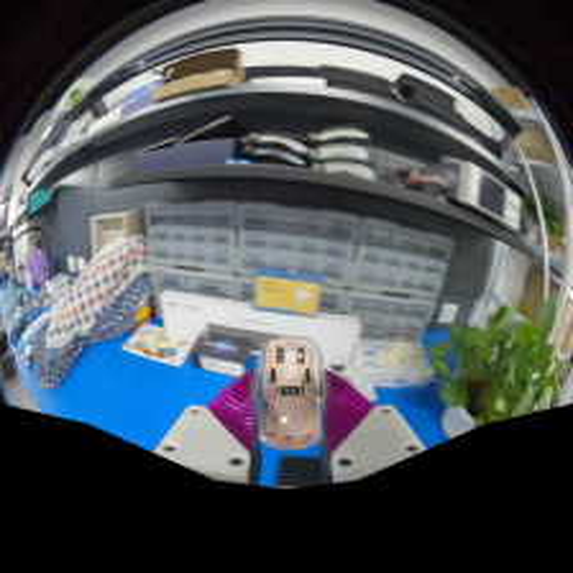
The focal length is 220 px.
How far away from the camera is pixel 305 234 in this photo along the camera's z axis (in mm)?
523

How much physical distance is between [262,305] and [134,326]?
455 millimetres

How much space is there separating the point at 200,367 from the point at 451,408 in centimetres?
62.1

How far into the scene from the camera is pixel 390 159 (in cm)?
55.2

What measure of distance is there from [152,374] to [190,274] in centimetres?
29.7

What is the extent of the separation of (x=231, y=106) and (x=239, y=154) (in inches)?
8.20

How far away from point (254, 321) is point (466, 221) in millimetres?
545

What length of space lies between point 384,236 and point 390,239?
0.016 metres

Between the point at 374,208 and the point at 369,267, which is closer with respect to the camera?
the point at 369,267

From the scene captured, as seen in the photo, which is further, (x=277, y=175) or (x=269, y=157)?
(x=269, y=157)

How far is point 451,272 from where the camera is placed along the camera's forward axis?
2.218 feet

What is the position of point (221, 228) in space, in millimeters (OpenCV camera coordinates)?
(-166, -143, 537)

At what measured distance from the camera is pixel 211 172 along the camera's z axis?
34.8cm

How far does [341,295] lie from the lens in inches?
22.60

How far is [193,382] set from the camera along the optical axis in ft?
1.530

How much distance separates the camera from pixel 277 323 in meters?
0.545

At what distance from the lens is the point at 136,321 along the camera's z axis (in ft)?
1.984

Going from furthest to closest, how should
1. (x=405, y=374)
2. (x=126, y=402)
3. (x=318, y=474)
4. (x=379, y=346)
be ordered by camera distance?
(x=379, y=346)
(x=405, y=374)
(x=126, y=402)
(x=318, y=474)

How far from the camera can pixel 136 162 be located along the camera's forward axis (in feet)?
1.377

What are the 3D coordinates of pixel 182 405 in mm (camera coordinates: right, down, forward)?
(-226, 260, 396)

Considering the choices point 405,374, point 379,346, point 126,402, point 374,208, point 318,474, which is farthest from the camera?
point 374,208

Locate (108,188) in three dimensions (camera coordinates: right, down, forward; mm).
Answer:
(-780, -427, 659)

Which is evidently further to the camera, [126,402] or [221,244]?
[221,244]
